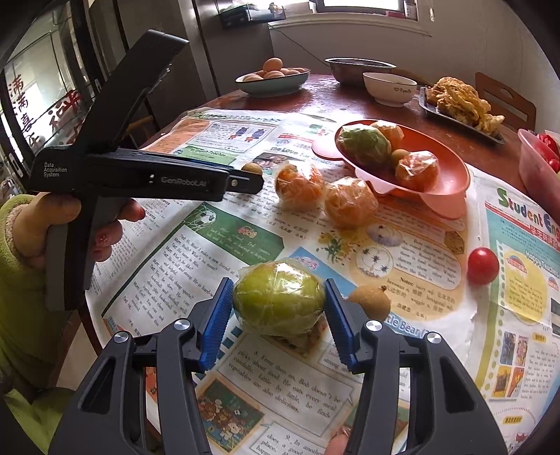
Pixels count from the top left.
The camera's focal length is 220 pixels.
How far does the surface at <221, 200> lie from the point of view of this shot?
12.5 centimeters

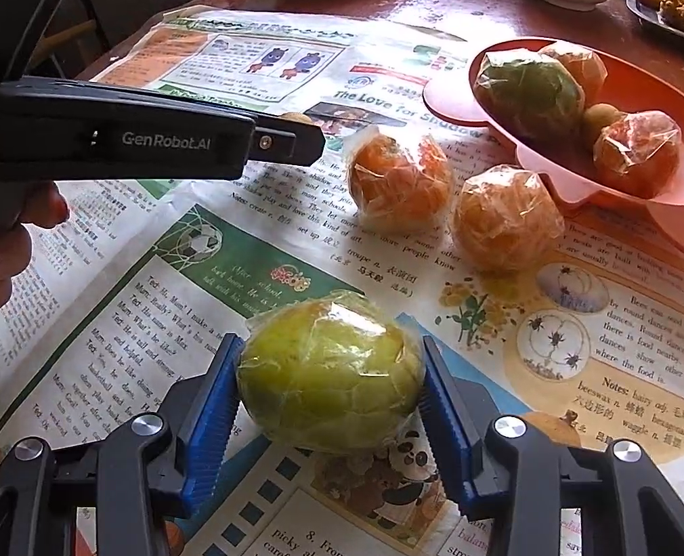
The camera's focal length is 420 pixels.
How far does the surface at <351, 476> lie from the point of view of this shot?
11.6 centimeters

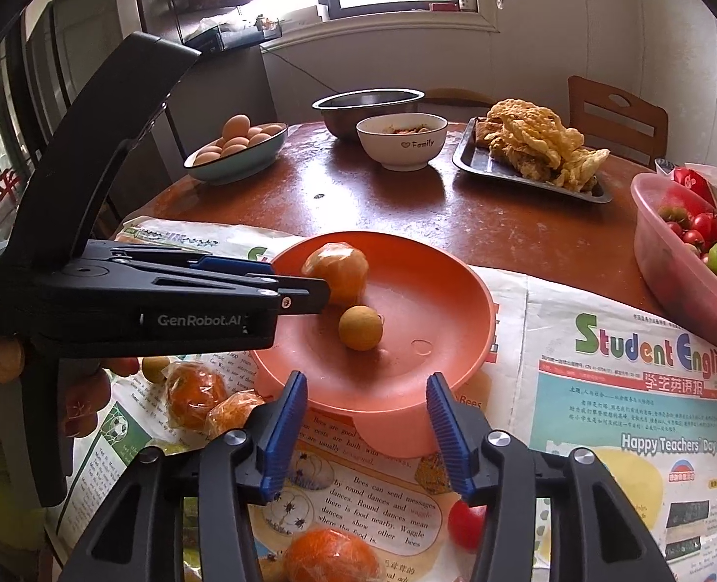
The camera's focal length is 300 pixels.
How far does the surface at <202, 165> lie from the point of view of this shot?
37.4 centimeters

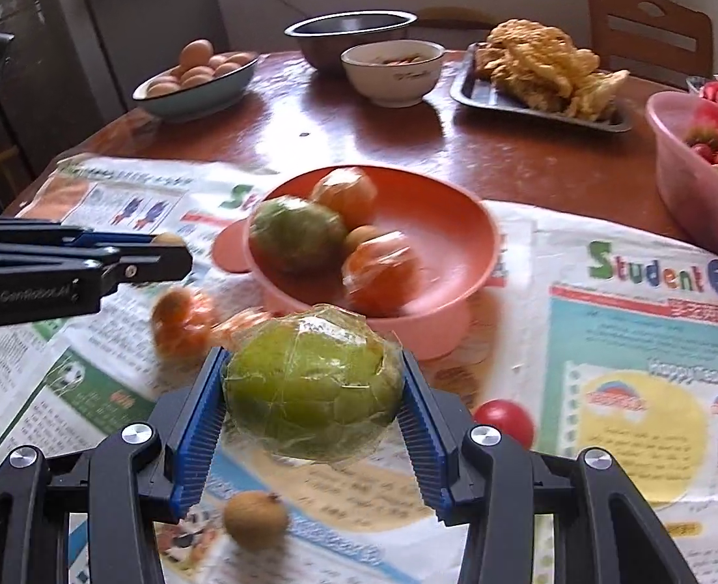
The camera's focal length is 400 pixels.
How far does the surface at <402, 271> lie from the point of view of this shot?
18.9 centimeters

